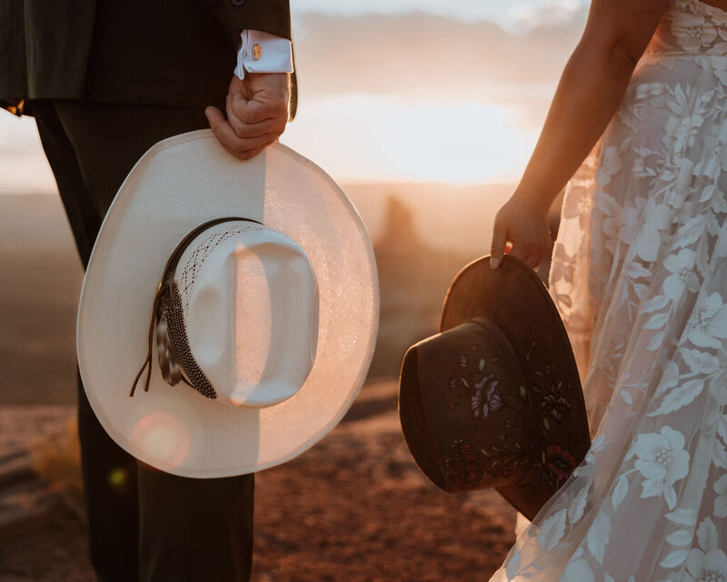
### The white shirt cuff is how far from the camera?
Roughly 1.27 meters

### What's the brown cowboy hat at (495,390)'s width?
Roughly 0.29 meters

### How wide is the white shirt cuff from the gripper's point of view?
Roughly 0.06 meters

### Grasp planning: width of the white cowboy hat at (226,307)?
Roughly 0.35 meters

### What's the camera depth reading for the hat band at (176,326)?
Roughly 1.28 meters

